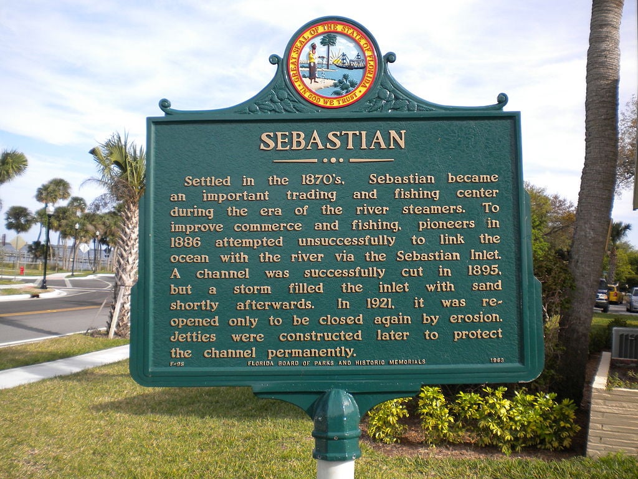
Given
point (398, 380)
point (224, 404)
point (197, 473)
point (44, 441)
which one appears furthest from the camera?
point (224, 404)

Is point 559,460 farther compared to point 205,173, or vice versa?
point 559,460

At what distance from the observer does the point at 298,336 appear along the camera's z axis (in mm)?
2965

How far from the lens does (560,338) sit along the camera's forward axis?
6.72 metres

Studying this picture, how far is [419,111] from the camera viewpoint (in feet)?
10.3

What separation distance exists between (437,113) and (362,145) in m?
0.51

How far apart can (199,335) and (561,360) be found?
5.27 meters

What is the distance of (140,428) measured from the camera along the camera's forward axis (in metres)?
5.83

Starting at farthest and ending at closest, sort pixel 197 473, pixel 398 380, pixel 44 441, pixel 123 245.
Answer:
pixel 123 245
pixel 44 441
pixel 197 473
pixel 398 380

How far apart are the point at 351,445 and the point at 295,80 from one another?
2199 millimetres

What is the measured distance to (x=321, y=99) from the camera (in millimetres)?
3133

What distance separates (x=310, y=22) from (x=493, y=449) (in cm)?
458

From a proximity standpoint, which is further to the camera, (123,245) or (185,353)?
(123,245)

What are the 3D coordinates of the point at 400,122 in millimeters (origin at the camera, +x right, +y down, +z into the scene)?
(504, -725, 3129)

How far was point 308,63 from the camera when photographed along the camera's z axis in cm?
313

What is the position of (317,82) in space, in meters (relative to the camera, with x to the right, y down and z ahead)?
(-0.01, -0.98, 3.14)

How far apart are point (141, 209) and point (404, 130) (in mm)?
1687

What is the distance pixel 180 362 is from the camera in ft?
9.77

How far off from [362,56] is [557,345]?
5053 millimetres

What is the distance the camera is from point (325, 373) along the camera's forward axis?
2.92m

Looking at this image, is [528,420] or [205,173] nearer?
[205,173]

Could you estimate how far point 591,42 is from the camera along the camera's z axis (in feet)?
22.2

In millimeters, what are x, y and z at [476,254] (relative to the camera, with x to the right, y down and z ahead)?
(941, 91, 3004)
